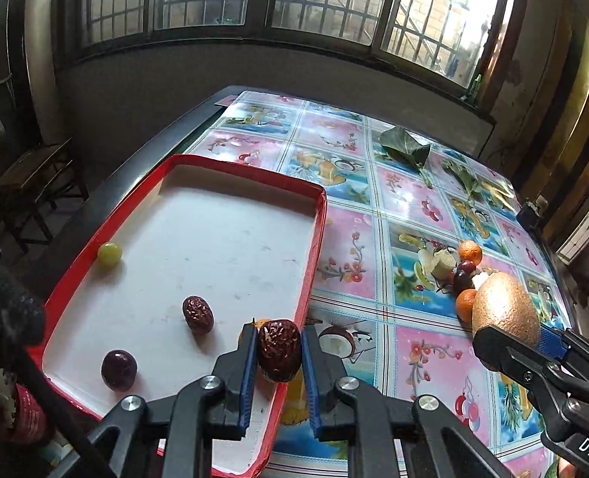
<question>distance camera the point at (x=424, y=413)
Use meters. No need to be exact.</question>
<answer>Approx. 0.06 meters.</answer>
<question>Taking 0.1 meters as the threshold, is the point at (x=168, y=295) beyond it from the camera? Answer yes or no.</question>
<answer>Yes.</answer>
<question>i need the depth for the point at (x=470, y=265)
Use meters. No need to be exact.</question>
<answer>Approx. 0.28 meters.</answer>
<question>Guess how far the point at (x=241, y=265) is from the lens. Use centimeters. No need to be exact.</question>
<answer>Approx. 24 centimeters.</answer>
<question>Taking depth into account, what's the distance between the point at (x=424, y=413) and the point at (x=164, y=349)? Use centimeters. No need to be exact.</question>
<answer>Approx. 18 centimeters.</answer>
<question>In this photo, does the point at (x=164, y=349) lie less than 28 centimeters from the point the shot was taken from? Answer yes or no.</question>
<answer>Yes.</answer>
